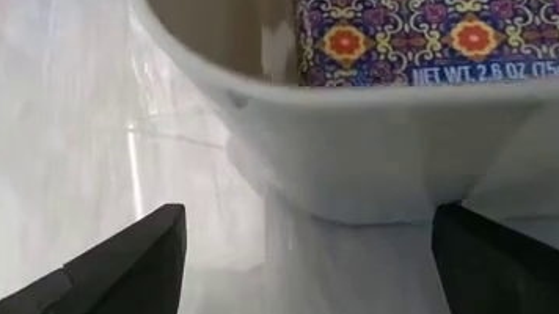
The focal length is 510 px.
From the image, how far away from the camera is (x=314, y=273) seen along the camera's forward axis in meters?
0.12

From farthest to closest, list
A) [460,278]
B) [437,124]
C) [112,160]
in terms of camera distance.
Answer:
[112,160] > [460,278] > [437,124]

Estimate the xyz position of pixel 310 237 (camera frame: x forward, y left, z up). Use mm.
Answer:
(126, -7, -20)

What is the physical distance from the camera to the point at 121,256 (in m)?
0.08

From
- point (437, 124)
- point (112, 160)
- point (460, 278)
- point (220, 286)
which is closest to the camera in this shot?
point (437, 124)

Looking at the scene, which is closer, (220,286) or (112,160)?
(220,286)

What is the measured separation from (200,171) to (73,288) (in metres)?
0.07

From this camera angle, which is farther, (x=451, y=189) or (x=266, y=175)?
(x=266, y=175)

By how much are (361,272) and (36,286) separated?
7.4 cm

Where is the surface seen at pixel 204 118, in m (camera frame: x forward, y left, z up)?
(0.152, 0.022, 0.012)

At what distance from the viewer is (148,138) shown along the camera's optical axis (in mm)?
149

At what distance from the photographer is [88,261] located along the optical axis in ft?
0.25

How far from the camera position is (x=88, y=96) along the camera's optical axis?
0.16 meters

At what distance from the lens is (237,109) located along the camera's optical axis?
6.9 centimetres

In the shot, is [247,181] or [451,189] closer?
[451,189]

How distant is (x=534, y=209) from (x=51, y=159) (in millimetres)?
128

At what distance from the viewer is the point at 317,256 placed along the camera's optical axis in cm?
12.3

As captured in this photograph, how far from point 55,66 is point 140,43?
1.18 inches

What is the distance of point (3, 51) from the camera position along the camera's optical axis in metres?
0.18

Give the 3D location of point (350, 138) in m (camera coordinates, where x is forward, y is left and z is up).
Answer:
(0.073, -0.010, 0.003)

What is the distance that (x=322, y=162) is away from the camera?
3.26 inches

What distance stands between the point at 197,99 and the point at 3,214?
63 millimetres
